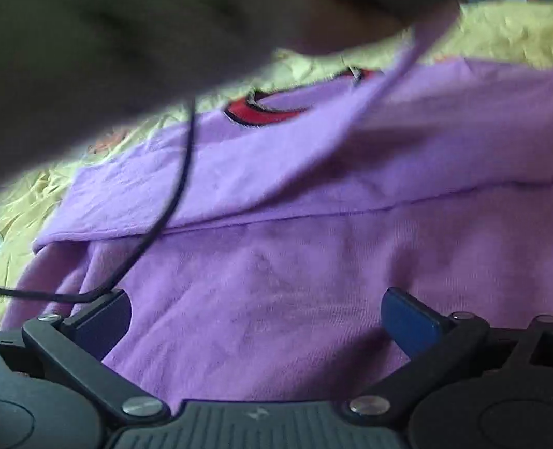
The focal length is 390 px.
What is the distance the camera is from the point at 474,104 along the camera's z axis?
262mm

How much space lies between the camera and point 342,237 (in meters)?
0.199

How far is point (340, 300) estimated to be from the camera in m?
0.157

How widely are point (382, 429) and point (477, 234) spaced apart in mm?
140

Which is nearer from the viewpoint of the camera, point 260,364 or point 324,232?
point 260,364

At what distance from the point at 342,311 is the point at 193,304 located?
81 mm

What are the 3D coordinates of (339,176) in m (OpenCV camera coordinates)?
(0.040, -0.031, 0.243)

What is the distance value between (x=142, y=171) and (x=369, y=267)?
0.858 feet

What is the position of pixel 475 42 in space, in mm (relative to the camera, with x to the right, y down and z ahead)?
(244, -215, 384)

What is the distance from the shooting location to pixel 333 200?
0.226m

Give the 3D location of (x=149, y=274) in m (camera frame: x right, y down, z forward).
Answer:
(-0.077, 0.031, 0.227)

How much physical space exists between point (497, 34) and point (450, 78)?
17.5cm

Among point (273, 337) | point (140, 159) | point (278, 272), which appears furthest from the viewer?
point (140, 159)

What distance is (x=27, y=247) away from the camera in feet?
1.069

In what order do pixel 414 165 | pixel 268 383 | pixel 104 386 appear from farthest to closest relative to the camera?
pixel 414 165 → pixel 268 383 → pixel 104 386

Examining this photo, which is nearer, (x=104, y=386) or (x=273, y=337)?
(x=104, y=386)

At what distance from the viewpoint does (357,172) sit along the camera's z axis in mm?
240

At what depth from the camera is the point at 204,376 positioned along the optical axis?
0.154 metres

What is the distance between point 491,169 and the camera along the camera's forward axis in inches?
7.74

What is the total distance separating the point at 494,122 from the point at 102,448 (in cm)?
27.9

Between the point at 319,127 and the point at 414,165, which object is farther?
the point at 319,127

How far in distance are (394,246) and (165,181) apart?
0.214m

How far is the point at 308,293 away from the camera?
6.76 inches
